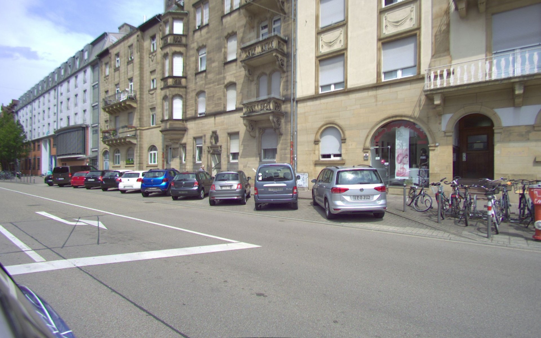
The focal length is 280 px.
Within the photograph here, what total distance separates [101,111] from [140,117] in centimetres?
1132

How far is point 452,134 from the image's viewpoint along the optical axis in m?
11.9

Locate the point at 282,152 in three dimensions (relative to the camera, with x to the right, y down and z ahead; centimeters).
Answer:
(102, -95, 1760)

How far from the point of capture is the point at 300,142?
1677cm

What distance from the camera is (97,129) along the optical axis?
125 ft

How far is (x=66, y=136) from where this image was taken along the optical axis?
138ft

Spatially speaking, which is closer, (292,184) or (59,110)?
(292,184)

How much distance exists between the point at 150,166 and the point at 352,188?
82.0 ft

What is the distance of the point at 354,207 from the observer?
803 cm

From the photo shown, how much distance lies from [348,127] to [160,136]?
18.8 m

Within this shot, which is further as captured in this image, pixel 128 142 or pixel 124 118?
pixel 124 118

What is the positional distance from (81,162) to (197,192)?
35297 mm

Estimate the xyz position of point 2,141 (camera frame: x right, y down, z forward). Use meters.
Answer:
(-48.60, -4.69, 51.88)

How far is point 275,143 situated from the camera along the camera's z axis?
60.2 ft

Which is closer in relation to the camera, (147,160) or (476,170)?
(476,170)

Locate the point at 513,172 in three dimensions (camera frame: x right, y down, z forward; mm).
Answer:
(9395, 179, 10671)

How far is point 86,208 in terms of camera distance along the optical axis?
11979 millimetres

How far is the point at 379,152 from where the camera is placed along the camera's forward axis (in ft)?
52.0

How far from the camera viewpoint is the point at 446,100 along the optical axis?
12.1 m

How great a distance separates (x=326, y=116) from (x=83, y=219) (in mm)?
12207

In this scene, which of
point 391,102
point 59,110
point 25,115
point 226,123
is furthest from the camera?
point 25,115

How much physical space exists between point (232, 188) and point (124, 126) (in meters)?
23.9

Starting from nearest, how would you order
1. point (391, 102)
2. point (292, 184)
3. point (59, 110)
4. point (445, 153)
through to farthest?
1. point (292, 184)
2. point (445, 153)
3. point (391, 102)
4. point (59, 110)
